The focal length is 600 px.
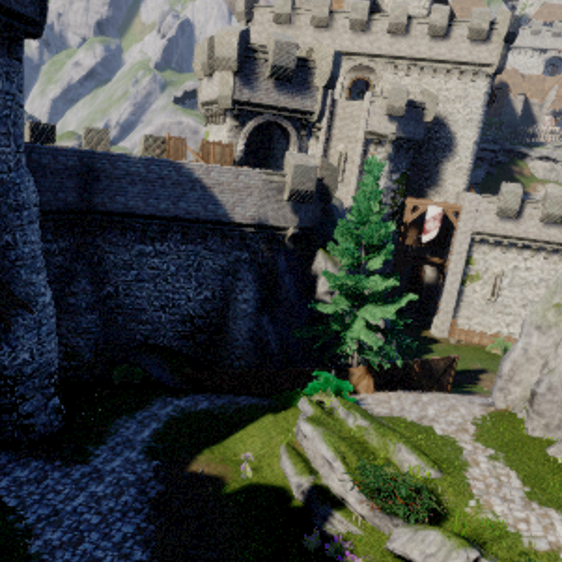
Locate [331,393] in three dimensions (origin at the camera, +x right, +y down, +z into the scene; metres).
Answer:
(1.91, 4.44, 22.78)

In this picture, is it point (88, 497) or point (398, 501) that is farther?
point (88, 497)

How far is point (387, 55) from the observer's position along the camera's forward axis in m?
50.7

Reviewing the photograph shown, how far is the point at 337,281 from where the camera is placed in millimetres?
27458

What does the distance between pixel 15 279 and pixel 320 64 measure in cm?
2105

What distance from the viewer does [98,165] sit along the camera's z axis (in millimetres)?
27702

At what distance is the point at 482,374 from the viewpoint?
39.2m

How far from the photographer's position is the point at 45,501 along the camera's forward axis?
57.9 feet

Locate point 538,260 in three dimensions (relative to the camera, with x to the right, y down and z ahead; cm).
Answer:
(1872, -110, 4554)

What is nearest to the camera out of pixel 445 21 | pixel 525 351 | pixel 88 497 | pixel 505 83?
pixel 88 497

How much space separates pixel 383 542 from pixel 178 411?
12.3m

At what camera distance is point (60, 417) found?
23123 mm

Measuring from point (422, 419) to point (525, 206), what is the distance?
1060 inches

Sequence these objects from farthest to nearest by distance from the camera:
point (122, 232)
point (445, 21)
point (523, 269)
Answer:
point (445, 21) → point (523, 269) → point (122, 232)

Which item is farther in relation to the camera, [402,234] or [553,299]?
[402,234]

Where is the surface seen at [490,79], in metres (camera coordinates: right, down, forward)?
(15.99, -15.02, 50.21)

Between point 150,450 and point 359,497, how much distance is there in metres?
8.84

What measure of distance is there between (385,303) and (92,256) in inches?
556

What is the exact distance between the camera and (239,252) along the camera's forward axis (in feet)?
103

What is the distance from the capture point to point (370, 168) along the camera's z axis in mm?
27639

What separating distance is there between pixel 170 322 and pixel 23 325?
10.4 m

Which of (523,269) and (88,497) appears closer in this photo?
(88,497)

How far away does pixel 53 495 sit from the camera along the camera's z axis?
58.9 feet
